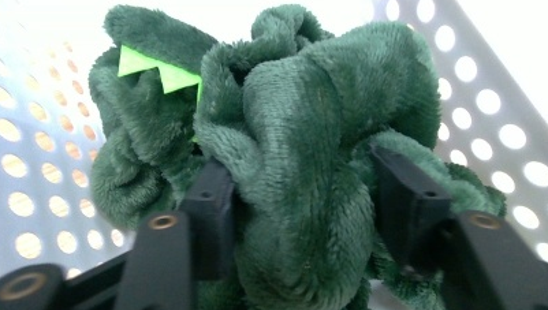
pixel (22, 55) distance from pixel (84, 242) (inches): 3
the plush toy at pixel (306, 112) distance from pixel (361, 10) (inches): 5
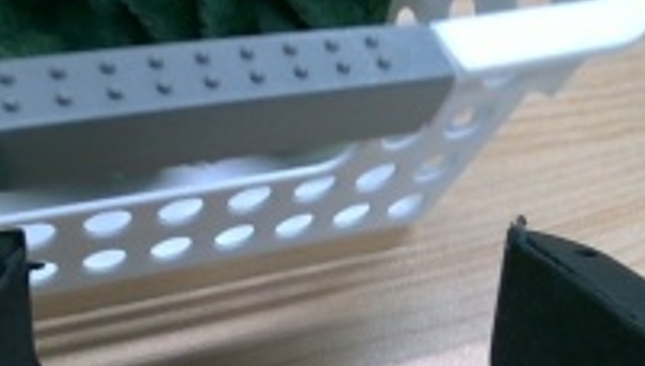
pixel (463, 277) distance from the grey handle at pixel (155, 104) (inches): 4
pixel (309, 85) distance from pixel (88, 17) (inches): 3
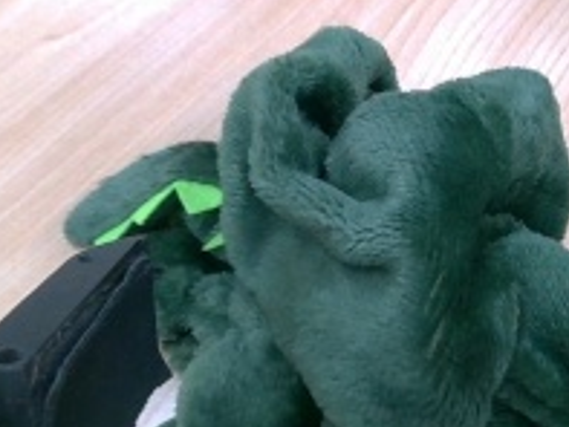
pixel (402, 33) distance from pixel (192, 292) (inches): 6
the cloth at pixel (388, 310) distance from pixel (504, 307) (inches): 1
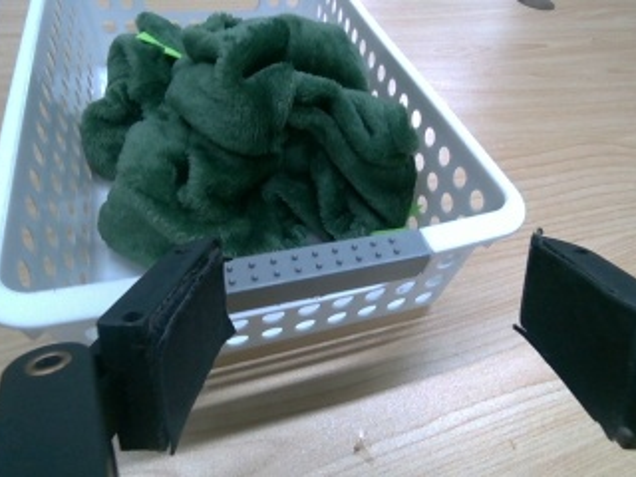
pixel (255, 90) distance from the grey studded strip at pixel (326, 269) (inches): 3
pixel (297, 408) distance from the bright green tag at pixel (156, 42) (inches): 8
